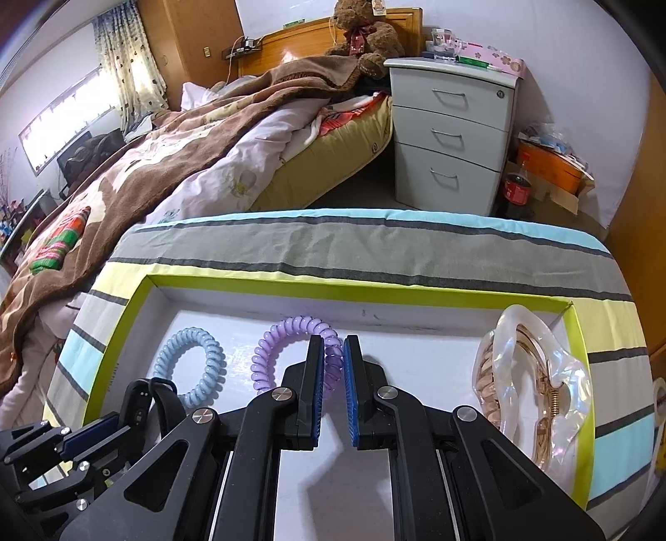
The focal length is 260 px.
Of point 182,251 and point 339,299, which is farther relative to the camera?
point 182,251

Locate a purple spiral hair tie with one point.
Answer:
[287,346]

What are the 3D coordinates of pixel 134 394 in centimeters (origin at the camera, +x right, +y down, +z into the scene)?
(-11.5, 6.7, 10.6)

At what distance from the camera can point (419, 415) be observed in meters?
0.062

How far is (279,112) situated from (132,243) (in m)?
0.503

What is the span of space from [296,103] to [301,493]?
0.782m

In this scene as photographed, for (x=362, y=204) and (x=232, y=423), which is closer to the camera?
(x=232, y=423)

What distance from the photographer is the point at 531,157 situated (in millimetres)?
630

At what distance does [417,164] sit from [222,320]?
85.8 cm

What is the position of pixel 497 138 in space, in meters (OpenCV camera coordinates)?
(0.475, -0.405, 0.537)

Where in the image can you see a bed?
(187, 137)

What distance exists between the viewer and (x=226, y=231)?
21.8cm

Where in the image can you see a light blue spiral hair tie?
(196, 362)

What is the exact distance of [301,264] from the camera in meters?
0.179

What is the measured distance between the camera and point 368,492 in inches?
3.43

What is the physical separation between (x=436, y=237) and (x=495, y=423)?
0.133m

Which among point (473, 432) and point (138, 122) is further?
point (138, 122)

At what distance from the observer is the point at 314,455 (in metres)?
0.102

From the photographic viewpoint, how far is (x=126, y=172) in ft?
1.984

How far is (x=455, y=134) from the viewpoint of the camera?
24.43 inches
